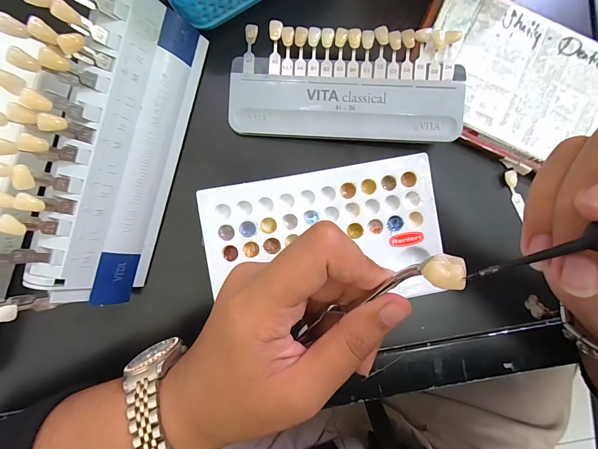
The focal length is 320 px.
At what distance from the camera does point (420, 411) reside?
36.4 cm

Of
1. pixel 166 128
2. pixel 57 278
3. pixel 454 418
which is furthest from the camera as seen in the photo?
pixel 454 418

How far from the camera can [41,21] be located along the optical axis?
13.9 cm

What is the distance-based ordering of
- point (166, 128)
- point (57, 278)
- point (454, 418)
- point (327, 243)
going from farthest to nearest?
point (454, 418)
point (166, 128)
point (57, 278)
point (327, 243)

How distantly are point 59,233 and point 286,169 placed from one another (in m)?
0.143

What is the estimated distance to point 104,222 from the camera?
0.178 m

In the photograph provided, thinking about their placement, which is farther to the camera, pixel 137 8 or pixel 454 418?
pixel 454 418

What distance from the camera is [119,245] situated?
0.613ft

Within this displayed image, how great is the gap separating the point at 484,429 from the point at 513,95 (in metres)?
0.344

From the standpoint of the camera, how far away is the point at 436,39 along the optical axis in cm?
19.4

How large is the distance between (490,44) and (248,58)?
0.156 metres

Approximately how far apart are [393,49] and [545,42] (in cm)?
10.2

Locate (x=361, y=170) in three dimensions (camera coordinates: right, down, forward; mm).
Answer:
(41, -36, 207)

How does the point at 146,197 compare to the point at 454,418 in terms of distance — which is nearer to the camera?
the point at 146,197

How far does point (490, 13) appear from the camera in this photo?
0.664ft

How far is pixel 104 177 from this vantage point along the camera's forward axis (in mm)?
173

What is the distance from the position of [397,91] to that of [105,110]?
16.8cm

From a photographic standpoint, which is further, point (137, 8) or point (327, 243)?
point (137, 8)

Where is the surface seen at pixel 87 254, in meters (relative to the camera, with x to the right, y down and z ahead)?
(-0.117, 0.017, 0.174)

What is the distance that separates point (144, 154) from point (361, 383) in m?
0.204

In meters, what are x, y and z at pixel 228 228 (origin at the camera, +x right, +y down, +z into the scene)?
(-0.045, 0.003, 0.203)

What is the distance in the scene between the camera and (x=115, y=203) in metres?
0.180

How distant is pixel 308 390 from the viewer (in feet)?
0.390
